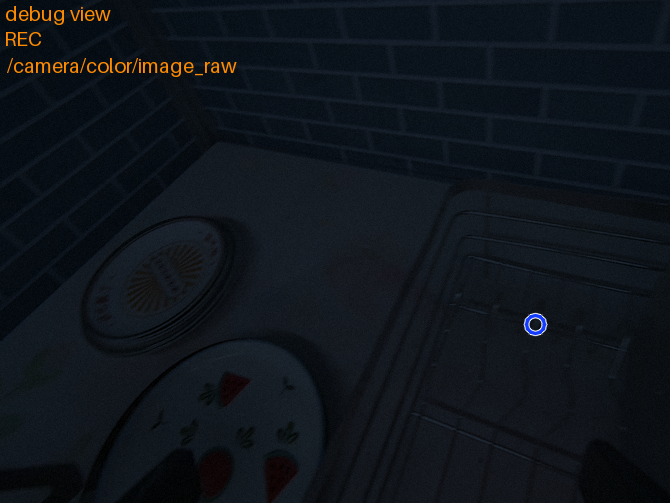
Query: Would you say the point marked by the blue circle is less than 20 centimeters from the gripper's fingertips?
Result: No.
